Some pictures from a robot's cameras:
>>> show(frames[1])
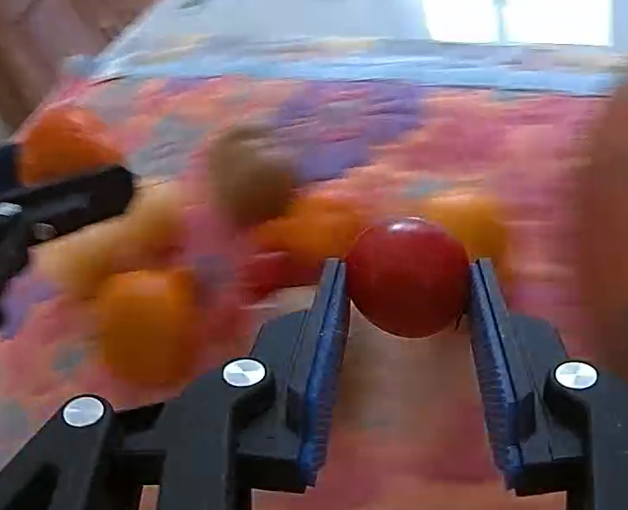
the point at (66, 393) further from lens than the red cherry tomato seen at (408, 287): yes
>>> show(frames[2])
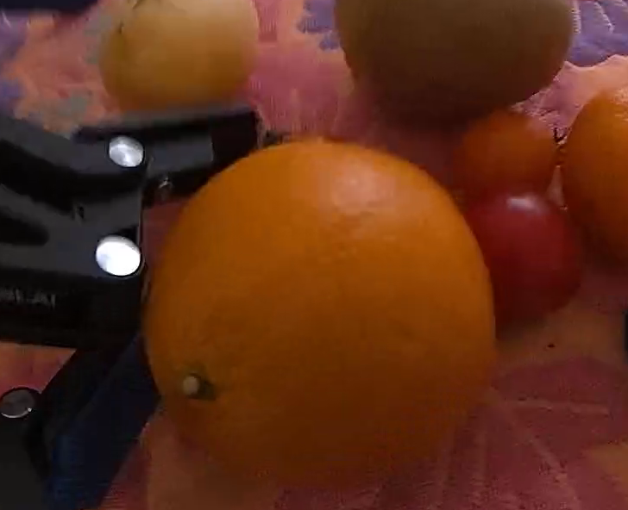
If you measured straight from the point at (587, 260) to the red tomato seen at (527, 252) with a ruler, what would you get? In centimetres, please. 3 centimeters
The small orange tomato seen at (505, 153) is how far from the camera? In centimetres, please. 11 centimeters
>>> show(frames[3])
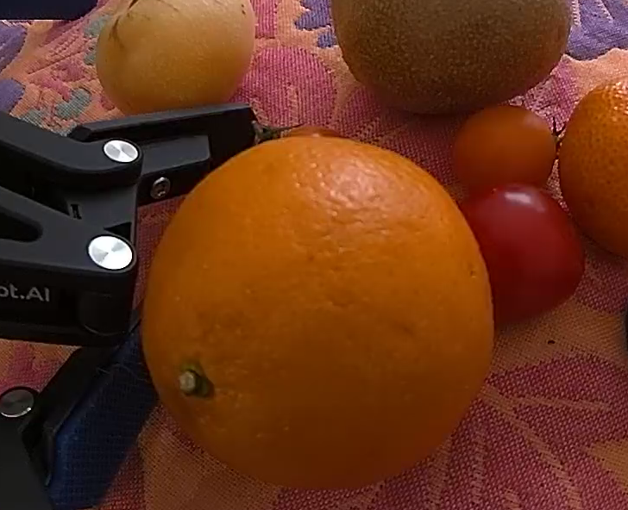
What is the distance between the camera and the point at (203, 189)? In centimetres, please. 8 centimeters
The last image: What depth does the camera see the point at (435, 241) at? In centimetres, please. 7 centimeters
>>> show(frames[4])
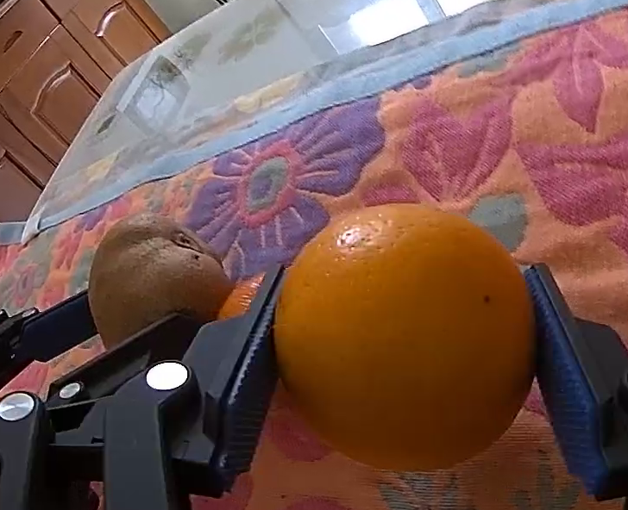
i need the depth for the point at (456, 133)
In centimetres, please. 18 centimeters
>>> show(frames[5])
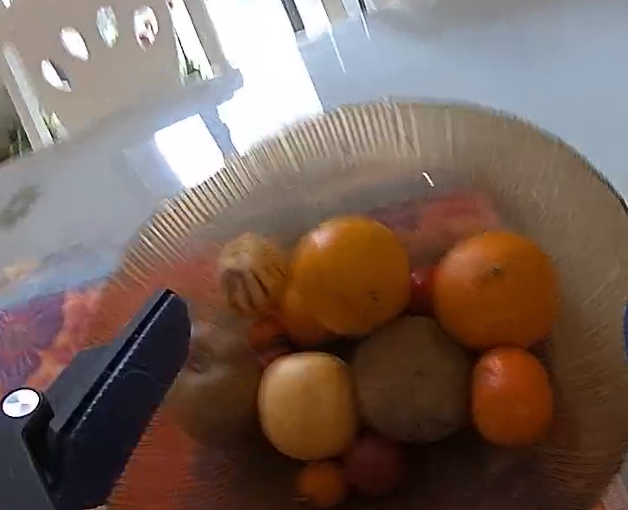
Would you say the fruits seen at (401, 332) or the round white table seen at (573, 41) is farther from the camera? the round white table
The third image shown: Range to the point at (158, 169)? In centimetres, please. 11 centimeters
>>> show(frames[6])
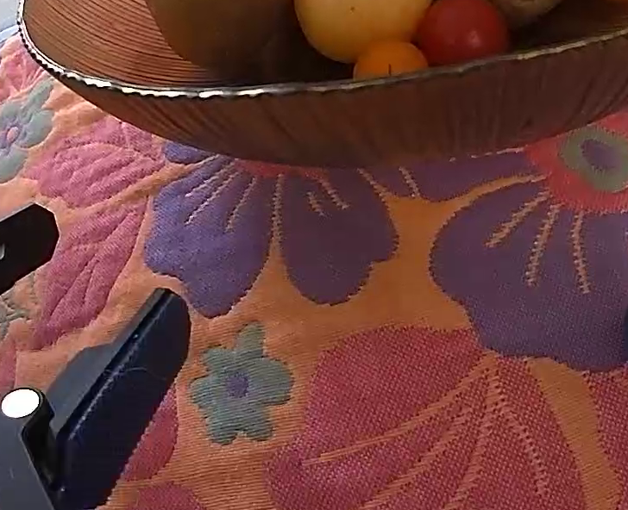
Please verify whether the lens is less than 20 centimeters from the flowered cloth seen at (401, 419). yes
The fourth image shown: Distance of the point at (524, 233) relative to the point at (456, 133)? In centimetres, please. 5 centimeters
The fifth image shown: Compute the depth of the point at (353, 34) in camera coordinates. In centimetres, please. 53 centimeters
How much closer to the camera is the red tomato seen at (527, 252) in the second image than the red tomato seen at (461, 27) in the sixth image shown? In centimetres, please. 5 centimeters
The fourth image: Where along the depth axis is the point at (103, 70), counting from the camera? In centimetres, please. 152 centimeters
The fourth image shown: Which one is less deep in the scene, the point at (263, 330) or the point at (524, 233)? the point at (263, 330)
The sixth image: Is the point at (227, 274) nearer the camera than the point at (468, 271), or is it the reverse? the point at (468, 271)
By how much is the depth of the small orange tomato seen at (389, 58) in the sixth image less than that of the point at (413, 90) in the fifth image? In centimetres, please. 29 centimeters
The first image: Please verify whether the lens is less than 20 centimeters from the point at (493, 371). yes
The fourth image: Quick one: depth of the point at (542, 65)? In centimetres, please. 17 centimeters
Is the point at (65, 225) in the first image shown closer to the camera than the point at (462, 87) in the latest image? no
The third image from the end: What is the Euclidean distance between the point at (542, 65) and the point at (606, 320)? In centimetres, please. 10 centimeters
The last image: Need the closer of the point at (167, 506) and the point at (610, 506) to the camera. the point at (610, 506)
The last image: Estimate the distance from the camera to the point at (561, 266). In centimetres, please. 12 centimeters
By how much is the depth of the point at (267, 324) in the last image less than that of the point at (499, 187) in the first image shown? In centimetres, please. 13 centimeters
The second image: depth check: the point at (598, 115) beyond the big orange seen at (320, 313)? yes
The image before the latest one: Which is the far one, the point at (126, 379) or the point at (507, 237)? the point at (507, 237)
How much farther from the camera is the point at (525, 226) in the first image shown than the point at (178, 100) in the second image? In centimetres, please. 12 centimeters
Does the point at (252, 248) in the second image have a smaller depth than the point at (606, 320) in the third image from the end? yes
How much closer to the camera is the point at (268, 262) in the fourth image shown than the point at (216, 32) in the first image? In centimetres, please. 30 centimeters
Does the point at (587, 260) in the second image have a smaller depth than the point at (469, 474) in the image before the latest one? yes
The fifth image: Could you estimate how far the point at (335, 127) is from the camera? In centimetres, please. 31 centimeters
